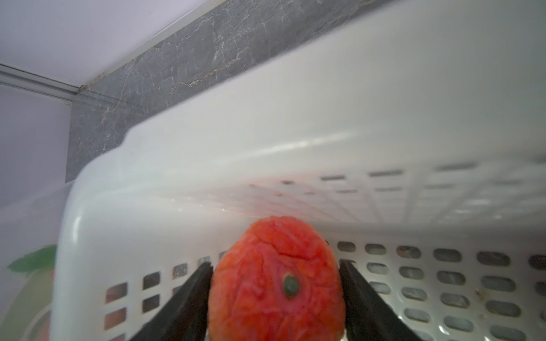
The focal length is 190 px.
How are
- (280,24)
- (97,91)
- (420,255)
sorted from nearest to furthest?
(420,255)
(280,24)
(97,91)

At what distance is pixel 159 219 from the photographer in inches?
3.68

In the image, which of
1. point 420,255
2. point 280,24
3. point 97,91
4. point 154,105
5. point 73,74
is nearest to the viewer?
point 420,255

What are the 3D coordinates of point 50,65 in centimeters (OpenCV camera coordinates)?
(-45.9, -19.1, 39.1)

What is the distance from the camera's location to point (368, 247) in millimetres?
112

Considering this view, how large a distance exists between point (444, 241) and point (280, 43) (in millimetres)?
165

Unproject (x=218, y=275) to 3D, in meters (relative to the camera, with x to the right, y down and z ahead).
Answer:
(-0.023, 0.042, 0.079)

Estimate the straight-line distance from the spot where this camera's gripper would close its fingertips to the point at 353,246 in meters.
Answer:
0.05

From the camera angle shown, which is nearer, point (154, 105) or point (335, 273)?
point (335, 273)

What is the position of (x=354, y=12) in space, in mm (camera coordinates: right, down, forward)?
(55, -98, 130)

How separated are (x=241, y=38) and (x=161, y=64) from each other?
0.14 metres

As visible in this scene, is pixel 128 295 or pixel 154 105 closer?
pixel 128 295

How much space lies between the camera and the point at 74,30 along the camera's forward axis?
29.4cm

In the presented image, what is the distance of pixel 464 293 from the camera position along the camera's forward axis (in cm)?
9.0

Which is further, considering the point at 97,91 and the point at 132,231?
the point at 97,91

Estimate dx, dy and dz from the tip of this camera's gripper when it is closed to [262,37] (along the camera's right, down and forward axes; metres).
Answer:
(-0.011, -0.156, 0.074)

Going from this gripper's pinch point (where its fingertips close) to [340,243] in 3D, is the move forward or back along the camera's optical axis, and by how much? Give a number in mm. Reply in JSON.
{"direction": "forward", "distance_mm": 25}

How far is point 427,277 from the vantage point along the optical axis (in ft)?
0.32

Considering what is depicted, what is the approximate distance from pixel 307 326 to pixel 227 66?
198mm

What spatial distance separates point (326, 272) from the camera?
3.11 inches

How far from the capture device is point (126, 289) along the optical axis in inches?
3.59

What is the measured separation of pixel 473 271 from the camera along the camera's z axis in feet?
0.29

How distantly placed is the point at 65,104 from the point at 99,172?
0.64 meters

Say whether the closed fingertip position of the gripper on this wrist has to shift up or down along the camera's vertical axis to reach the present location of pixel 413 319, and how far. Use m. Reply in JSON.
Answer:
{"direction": "down", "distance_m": 0.024}

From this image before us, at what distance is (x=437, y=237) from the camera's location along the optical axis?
9.7cm

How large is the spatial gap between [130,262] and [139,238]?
0.037 ft

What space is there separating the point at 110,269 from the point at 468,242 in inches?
6.60
